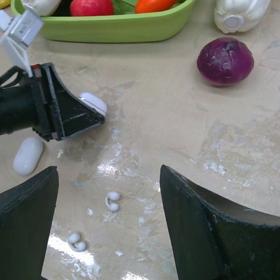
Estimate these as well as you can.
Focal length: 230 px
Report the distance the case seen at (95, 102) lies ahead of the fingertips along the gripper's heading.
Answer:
203 millimeters
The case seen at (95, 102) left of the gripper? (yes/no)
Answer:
yes
